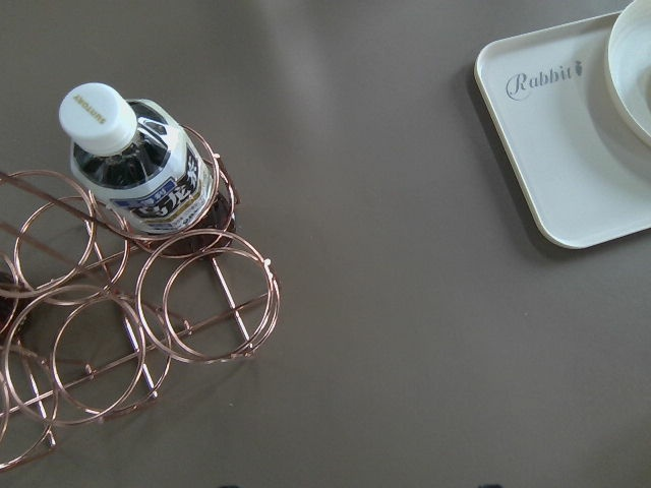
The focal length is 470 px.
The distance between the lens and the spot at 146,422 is 39.1 cm.
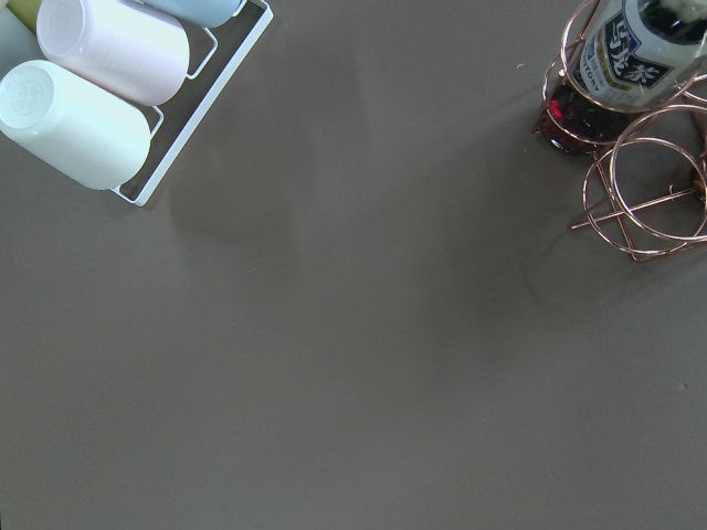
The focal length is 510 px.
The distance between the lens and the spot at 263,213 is 46.9 cm.
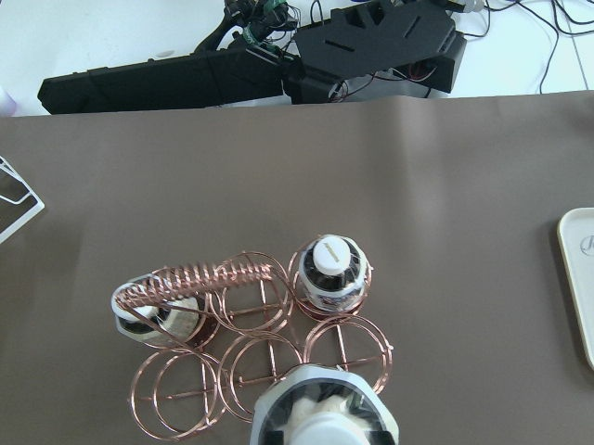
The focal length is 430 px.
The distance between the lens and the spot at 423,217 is 57.0 cm.
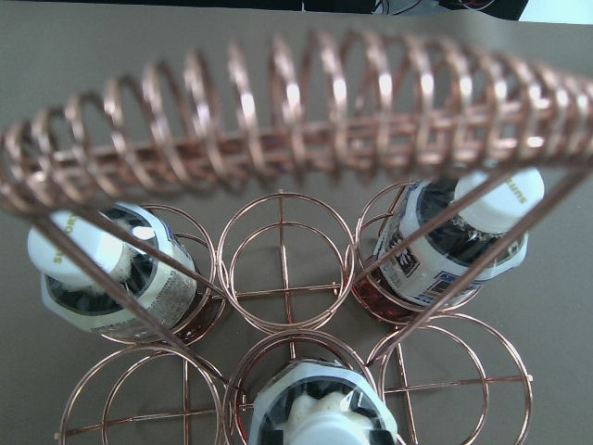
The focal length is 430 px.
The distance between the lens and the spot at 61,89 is 44.0 cm.
